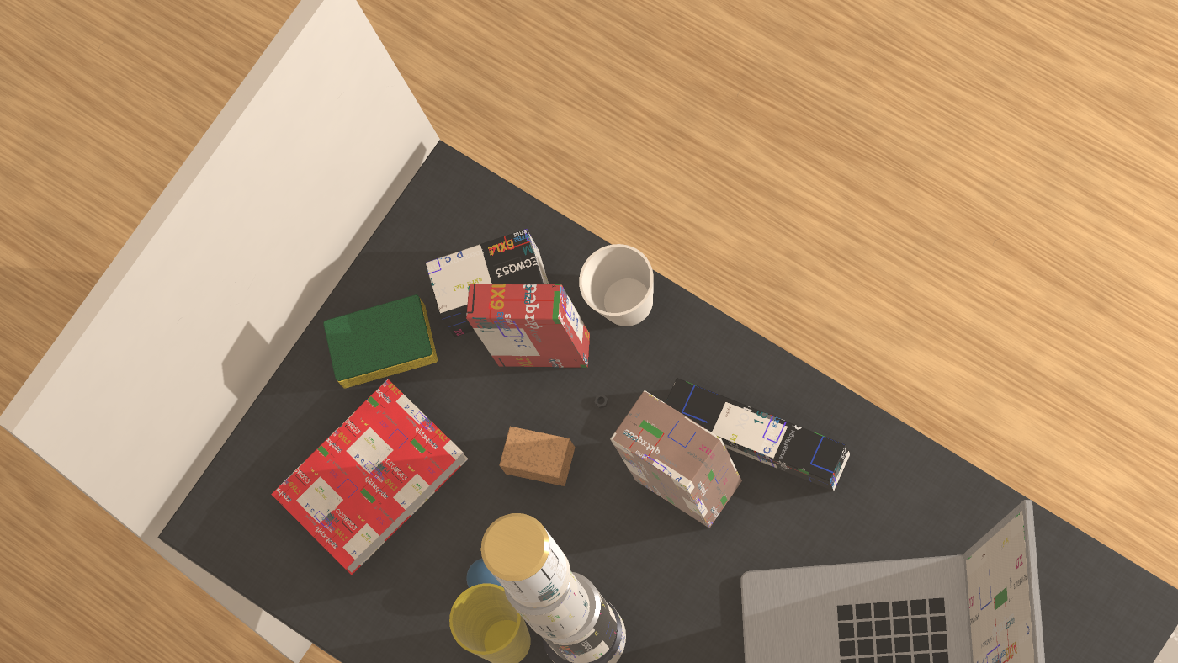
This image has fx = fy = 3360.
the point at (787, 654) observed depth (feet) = 11.4
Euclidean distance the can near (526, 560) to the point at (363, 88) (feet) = 2.1
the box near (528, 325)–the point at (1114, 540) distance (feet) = 3.4
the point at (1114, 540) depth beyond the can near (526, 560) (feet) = 3.3
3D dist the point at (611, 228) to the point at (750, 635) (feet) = 3.4
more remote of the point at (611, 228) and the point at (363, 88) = point at (611, 228)
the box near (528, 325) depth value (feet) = 11.4
